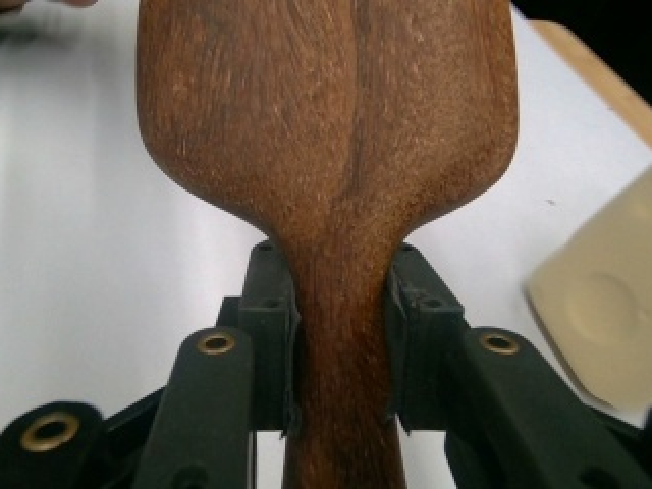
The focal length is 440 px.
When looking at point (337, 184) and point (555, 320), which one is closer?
point (337, 184)

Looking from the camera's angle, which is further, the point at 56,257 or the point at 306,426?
the point at 56,257

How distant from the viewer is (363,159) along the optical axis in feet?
0.278

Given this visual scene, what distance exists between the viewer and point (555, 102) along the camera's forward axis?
404 mm

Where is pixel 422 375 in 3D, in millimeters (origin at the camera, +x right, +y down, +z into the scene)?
(16, 22, 74)

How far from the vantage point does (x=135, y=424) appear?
5.9 cm

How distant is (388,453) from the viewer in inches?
3.10

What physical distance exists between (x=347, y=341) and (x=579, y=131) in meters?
0.386

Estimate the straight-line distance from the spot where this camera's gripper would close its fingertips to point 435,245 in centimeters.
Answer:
16.4

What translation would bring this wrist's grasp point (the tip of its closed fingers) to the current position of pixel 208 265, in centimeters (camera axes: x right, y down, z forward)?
(-5.9, 0.4, 10.5)

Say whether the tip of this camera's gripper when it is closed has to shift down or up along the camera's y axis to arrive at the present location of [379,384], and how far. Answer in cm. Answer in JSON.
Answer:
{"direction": "down", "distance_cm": 1.9}

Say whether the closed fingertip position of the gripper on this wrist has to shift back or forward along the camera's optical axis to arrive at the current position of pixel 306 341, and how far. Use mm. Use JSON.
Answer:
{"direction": "back", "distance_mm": 32}

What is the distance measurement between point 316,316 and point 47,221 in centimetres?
18.8

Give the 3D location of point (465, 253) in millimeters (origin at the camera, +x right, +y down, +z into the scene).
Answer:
(81, 5, 266)

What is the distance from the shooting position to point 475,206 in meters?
0.295

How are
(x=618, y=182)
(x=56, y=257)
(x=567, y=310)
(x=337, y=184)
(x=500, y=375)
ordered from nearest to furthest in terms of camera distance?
(x=500, y=375), (x=337, y=184), (x=56, y=257), (x=567, y=310), (x=618, y=182)

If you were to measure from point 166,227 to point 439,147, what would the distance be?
0.570 feet

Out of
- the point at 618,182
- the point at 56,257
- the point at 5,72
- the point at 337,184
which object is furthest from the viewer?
the point at 618,182

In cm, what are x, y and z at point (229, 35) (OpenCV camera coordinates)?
(-1.7, -3.7, 7.6)

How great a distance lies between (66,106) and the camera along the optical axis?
0.844ft

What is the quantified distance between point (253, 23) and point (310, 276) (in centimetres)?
4.7

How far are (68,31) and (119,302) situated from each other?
0.735ft

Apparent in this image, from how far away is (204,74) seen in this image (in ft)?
0.246

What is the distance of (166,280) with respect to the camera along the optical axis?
0.681ft

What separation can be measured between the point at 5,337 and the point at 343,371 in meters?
0.166

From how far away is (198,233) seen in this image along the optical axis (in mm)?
229

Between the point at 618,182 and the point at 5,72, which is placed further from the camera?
the point at 618,182
